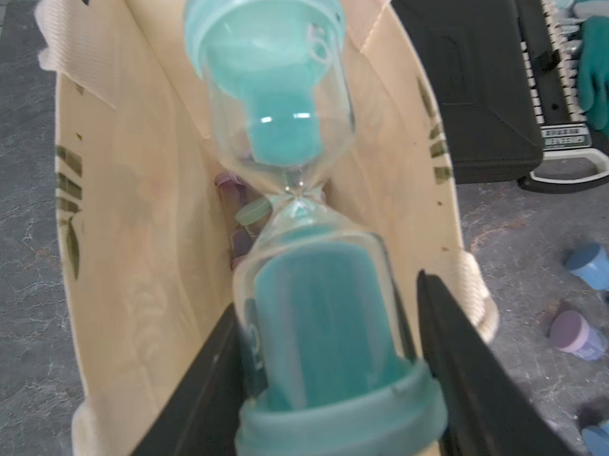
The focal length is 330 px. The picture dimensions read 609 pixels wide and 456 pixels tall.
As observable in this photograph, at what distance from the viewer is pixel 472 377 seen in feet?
0.211

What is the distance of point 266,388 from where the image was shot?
7.8 centimetres

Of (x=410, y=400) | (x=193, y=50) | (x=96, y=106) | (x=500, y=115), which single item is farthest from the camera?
(x=500, y=115)

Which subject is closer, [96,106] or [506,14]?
[96,106]

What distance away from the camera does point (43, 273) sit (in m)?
0.381

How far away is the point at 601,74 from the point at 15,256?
0.724 metres

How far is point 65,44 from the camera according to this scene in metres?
0.136

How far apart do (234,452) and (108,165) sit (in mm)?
129

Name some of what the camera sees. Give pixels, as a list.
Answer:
- cream canvas bag [151, 184]
- teal hourglass [306, 255]

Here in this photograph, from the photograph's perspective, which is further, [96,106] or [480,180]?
[480,180]

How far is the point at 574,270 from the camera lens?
376 millimetres

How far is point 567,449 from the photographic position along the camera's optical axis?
55 millimetres

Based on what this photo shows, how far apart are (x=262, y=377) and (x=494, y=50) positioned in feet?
1.503

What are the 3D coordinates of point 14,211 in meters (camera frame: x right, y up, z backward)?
(-0.327, 0.018, -0.394)

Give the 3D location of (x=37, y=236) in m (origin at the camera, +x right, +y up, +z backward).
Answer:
(-0.299, -0.008, -0.391)

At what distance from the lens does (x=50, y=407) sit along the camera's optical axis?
344 millimetres

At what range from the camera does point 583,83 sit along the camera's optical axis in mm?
394

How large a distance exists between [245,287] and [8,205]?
44.5cm
